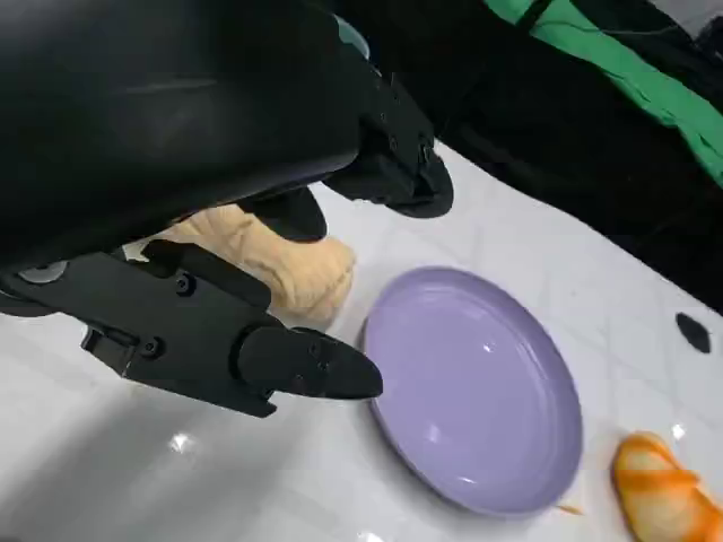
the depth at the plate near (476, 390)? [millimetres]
It's about 349 millimetres away.
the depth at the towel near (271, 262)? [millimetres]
It's about 287 millimetres away.
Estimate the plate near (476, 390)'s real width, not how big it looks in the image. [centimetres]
Best guess: 19.1 centimetres.
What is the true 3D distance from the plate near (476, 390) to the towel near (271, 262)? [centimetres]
Estimated: 18.8 centimetres.
